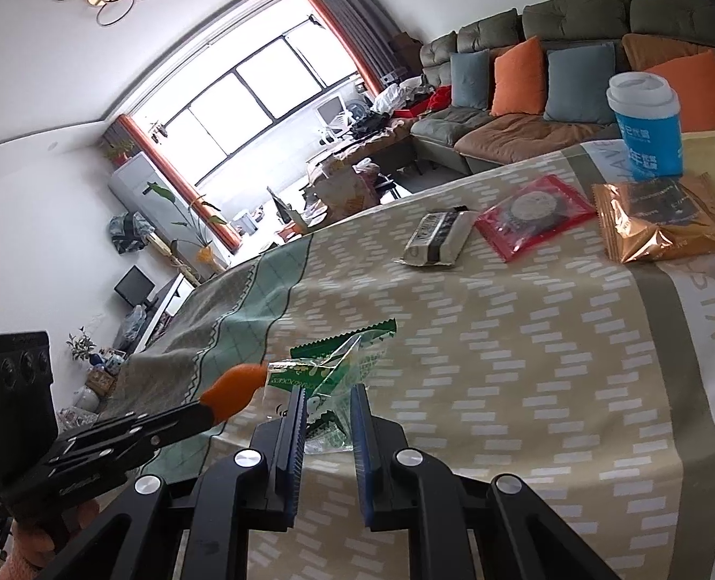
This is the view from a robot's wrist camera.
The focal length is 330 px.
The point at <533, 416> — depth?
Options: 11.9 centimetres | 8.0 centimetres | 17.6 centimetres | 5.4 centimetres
11.9 centimetres

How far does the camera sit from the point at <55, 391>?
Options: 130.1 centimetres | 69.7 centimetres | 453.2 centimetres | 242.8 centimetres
130.1 centimetres

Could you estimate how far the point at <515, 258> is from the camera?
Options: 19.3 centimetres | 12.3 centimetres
19.3 centimetres

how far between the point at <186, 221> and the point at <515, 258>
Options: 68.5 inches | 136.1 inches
136.1 inches

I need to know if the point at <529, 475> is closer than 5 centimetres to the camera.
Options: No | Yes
No

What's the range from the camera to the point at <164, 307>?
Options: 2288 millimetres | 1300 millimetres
2288 millimetres

